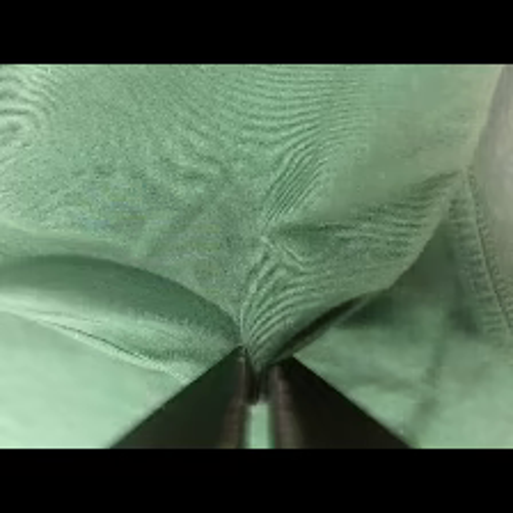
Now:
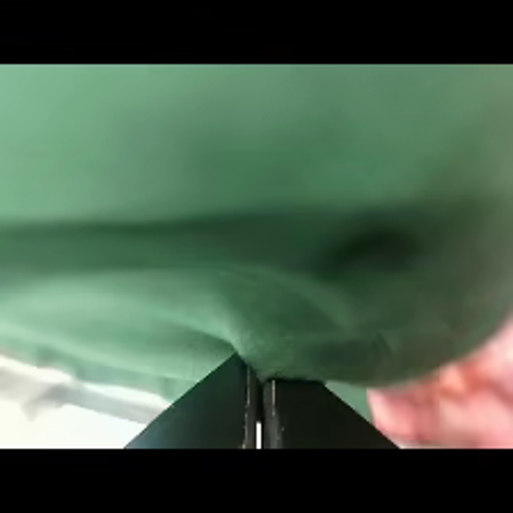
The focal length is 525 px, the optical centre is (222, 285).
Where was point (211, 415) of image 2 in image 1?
on the gripper
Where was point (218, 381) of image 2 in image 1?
on the gripper
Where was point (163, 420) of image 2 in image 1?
on the gripper
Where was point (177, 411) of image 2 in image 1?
on the gripper
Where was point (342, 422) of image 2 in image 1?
on the gripper
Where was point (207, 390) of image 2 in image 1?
on the gripper
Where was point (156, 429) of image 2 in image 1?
on the gripper
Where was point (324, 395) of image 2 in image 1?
on the gripper
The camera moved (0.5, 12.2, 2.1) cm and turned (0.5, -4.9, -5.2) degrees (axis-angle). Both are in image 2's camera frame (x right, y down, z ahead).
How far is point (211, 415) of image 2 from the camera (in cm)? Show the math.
Match in image 1: it moves with the camera, so can't triangulate
Estimated depth ≈ 11.3 cm
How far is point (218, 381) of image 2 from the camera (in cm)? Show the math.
Match in image 1: it moves with the camera, so can't triangulate
Estimated depth ≈ 13.5 cm
